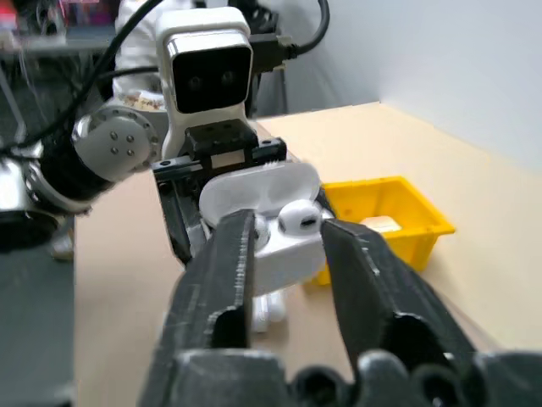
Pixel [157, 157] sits 11.1 inches from the camera.
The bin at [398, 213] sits 18.4 inches from the camera.
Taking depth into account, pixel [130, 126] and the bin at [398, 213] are 14.4 inches apart.
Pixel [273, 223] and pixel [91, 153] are 7.5 inches apart.
